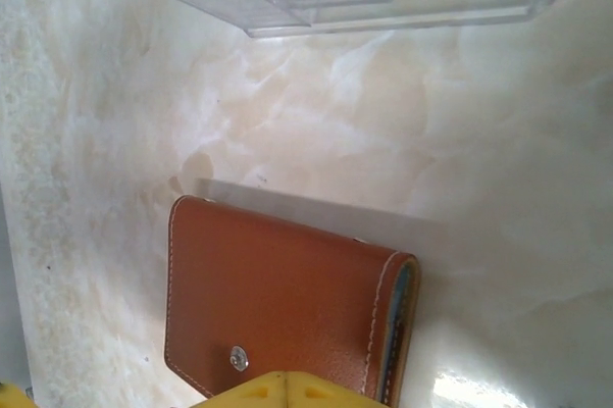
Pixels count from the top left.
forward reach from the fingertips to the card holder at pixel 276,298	3.2 cm
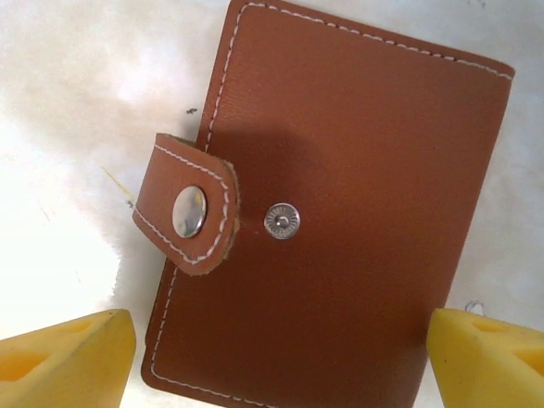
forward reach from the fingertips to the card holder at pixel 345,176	1.5 cm
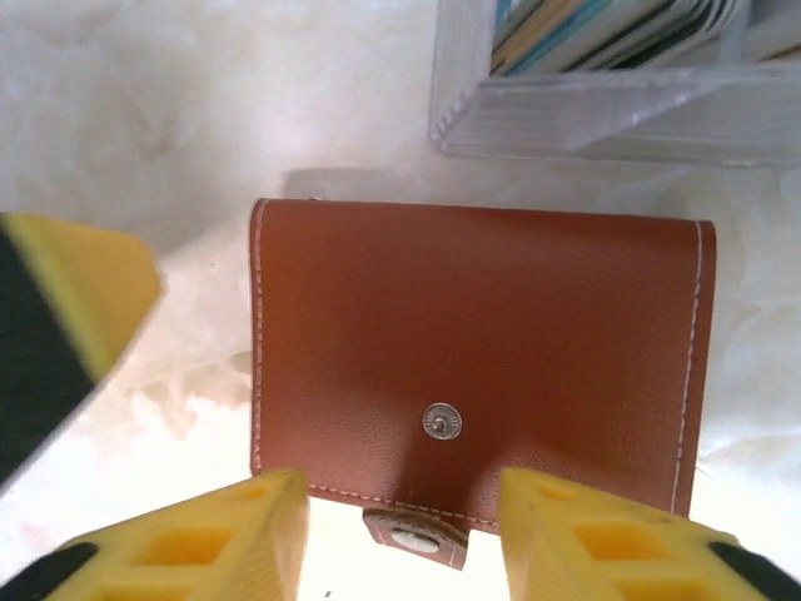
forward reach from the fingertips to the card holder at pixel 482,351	2.4 cm
